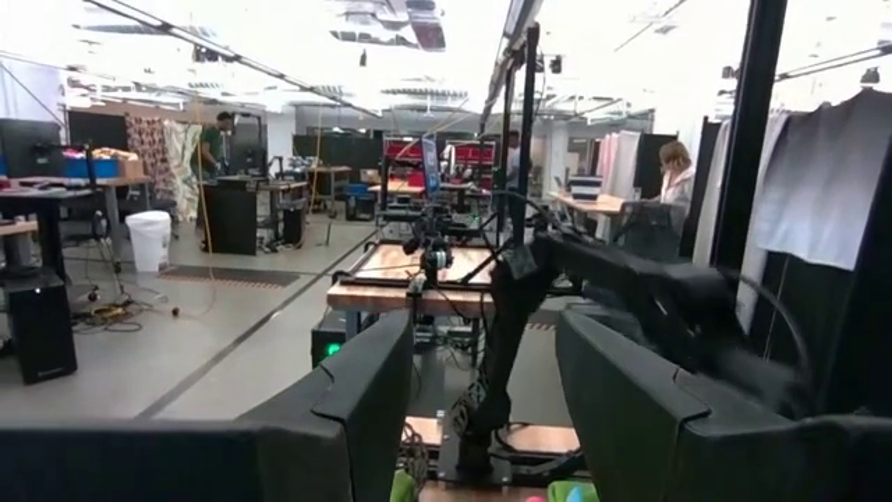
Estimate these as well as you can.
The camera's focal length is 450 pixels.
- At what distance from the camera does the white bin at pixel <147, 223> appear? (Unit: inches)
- Estimated at 190.0 in.
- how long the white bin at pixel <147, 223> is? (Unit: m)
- I'd say 0.660 m.
